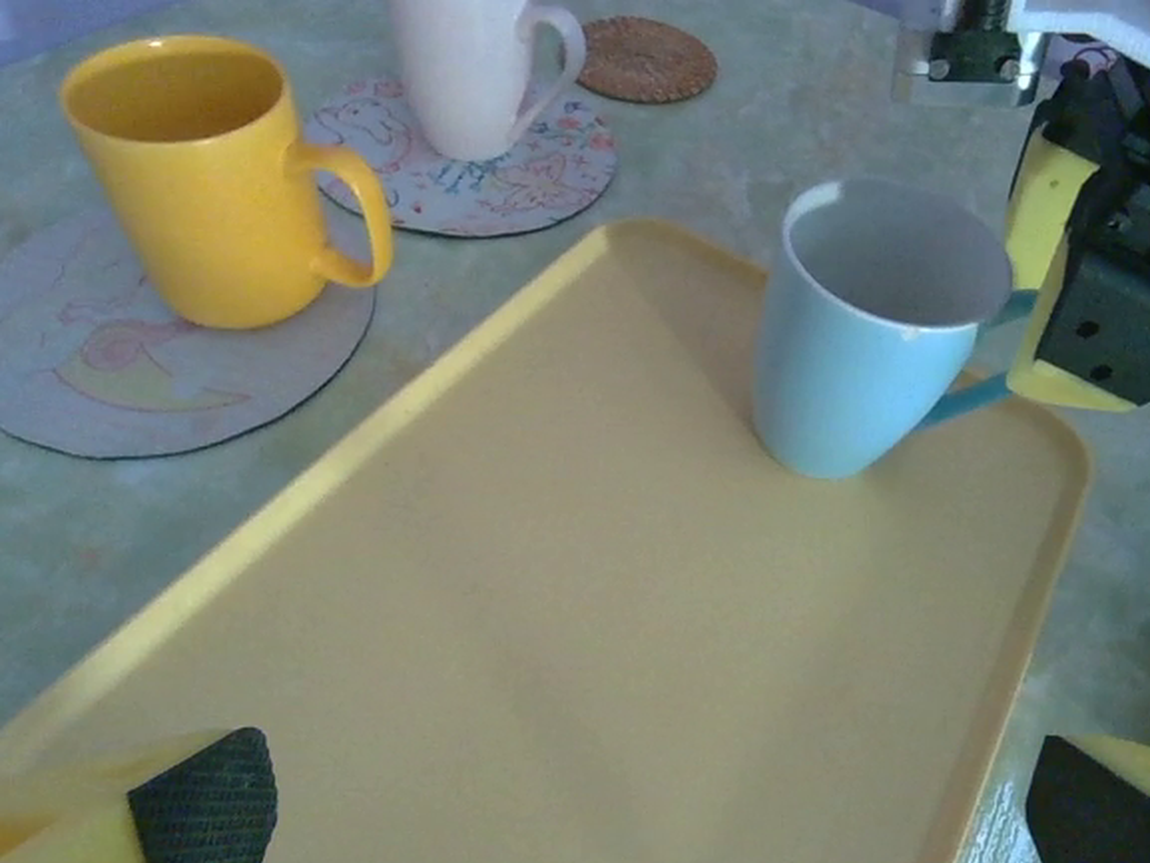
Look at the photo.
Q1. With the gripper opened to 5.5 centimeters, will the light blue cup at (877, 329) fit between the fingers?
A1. No

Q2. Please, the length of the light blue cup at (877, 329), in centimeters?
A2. 11.7 centimeters

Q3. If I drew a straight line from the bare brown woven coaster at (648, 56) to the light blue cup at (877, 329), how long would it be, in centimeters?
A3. 38.2 centimeters

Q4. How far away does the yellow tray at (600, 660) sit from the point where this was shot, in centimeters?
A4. 28.5 centimeters

